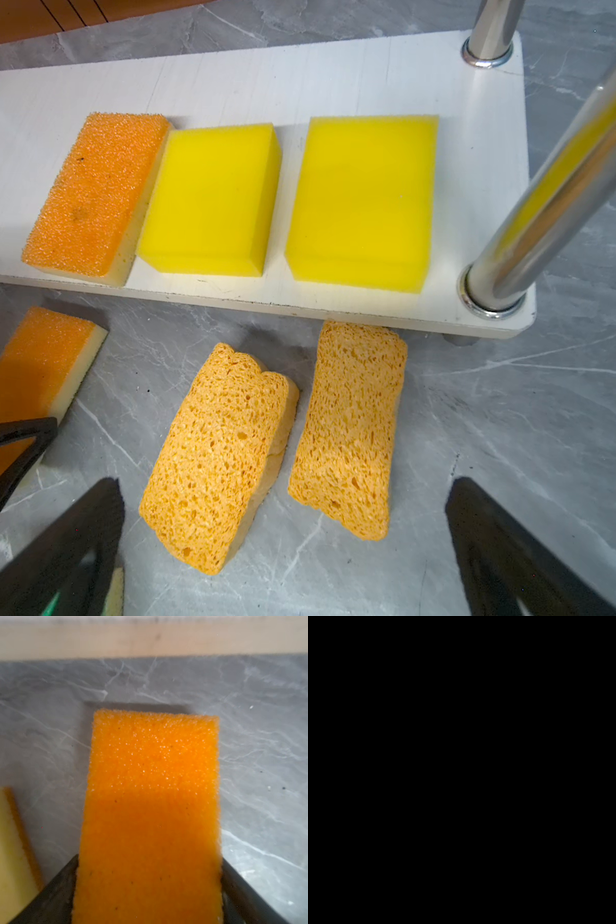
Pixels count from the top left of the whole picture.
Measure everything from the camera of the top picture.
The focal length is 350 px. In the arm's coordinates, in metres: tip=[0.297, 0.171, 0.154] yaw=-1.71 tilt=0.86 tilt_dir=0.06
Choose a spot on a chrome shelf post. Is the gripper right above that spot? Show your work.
Chrome shelf post: at (581, 160)
Going straight down, the gripper lands at: (331, 467)
Gap right in the picture ≈ 0.083 m
Gap up in the picture ≈ 0.074 m
Picture right, in the arm's axes = (cos(yaw), sin(yaw)) = (cos(-1.71), sin(-1.71)) = (-0.139, -0.990)
Picture up, in the arm's axes = (-sin(yaw), cos(yaw)) = (0.990, -0.139)
Move = gap right * picture right + gap up * picture up = 0.083 * (-0.139, -0.990) + 0.074 * (0.990, -0.139) = (0.062, -0.092) m
Target = tip + move = (0.297, 0.171) + (0.062, -0.092) = (0.359, 0.079) m
Length of the move = sqrt(0.062^2 + (-0.092)^2) = 0.111 m
Lined up (within 0.02 m)? 0.111 >= 0.02, so no
